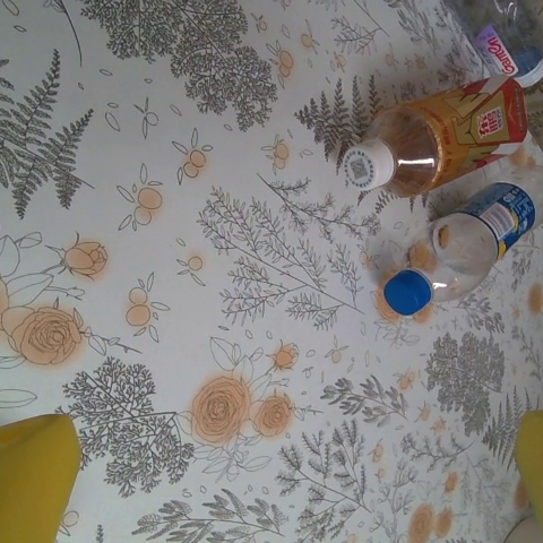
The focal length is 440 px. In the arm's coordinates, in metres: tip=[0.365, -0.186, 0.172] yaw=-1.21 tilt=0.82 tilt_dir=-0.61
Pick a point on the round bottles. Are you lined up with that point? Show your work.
Round bottles: at (445, 138)
Going straight down, the gripper lands at: (81, 341)
Gap right in the image ≈ 0.207 m
Gap up in the image ≈ 0.115 m
Image right, in the arm's axes = (cos(yaw), sin(yaw)) = (cos(-1.21), sin(-1.21)) = (0.353, -0.936)
Image up, in the arm's axes = (-sin(yaw), cos(yaw)) = (0.936, 0.353)
Move = gap right * image right + gap up * image up = 0.207 * (0.353, -0.936) + 0.115 * (0.936, 0.353) = (0.181, -0.153) m
Target = tip + move = (0.365, -0.186) + (0.181, -0.153) = (0.546, -0.339) m
Distance to move = sqrt(0.181^2 + (-0.153)^2) = 0.237 m
Lined up (within 0.02 m)? 0.237 >= 0.02, so no
